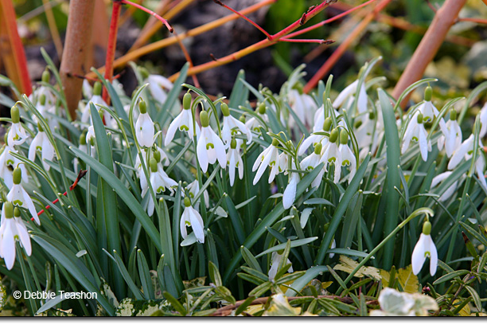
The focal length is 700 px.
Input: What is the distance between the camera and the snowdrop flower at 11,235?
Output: 289 mm.
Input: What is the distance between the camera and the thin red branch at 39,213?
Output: 339 mm.
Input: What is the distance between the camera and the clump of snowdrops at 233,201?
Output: 368 mm.
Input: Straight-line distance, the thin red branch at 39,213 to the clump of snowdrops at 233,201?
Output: 99 mm.
